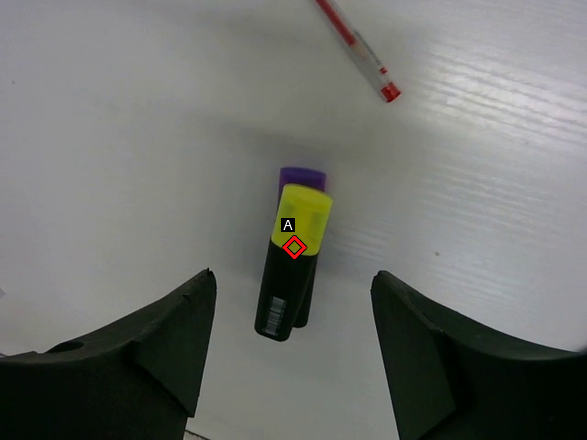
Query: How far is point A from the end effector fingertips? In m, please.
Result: 0.043
